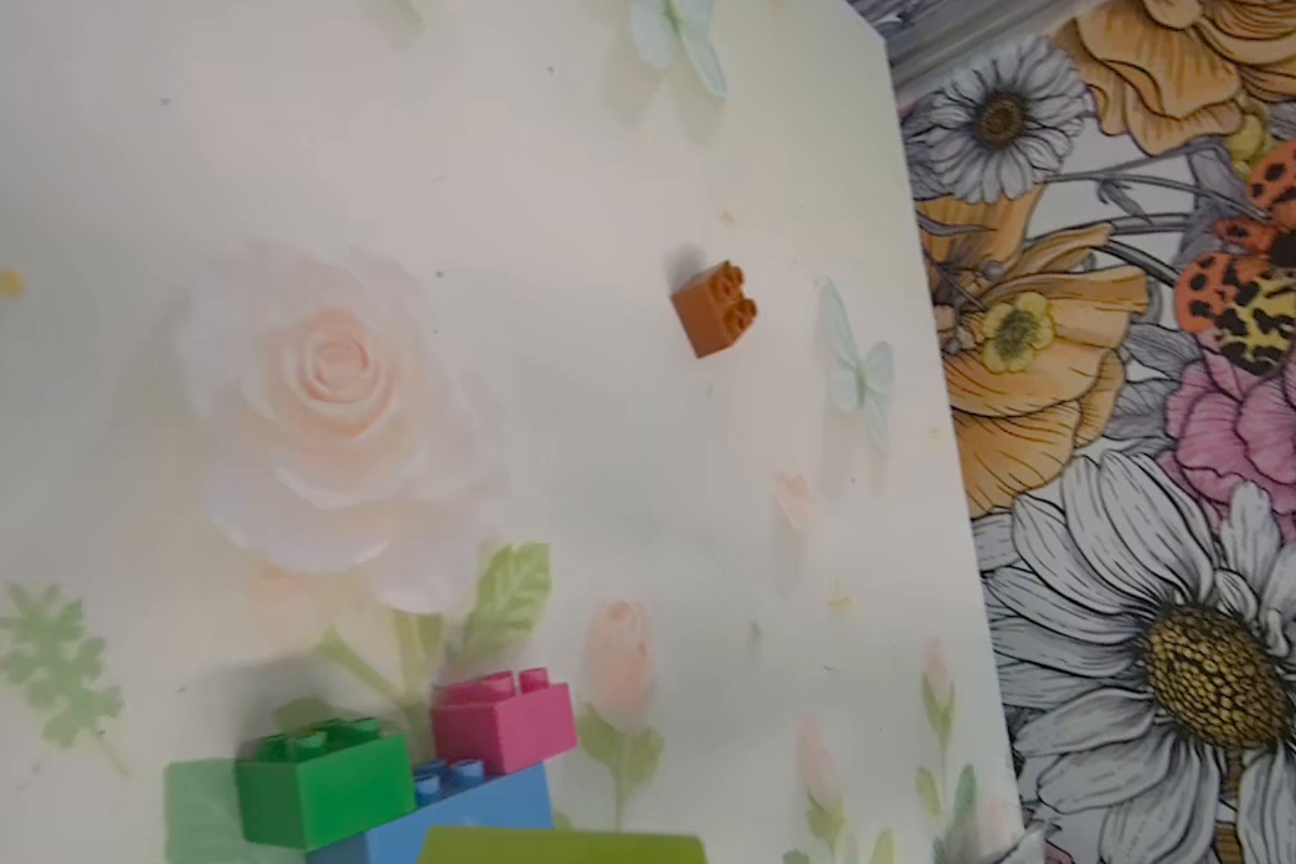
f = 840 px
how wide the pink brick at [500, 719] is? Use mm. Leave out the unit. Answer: 29
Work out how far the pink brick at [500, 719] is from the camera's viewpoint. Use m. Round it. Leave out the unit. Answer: 0.25
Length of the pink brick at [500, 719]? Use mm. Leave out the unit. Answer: 43
